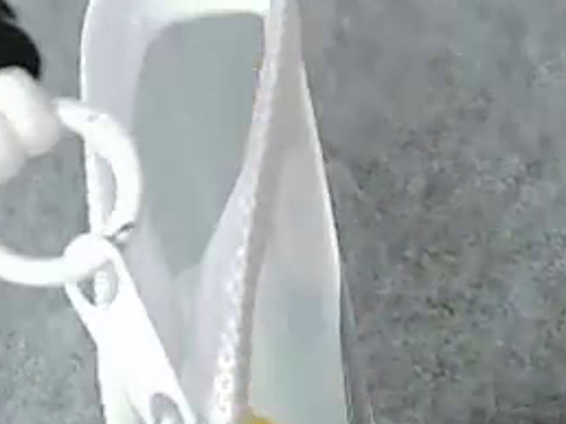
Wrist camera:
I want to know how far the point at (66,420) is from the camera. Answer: 39.7 cm
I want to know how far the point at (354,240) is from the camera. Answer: 38.8 cm
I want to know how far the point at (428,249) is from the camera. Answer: 37.3 cm
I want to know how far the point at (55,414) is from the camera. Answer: 40.1 cm
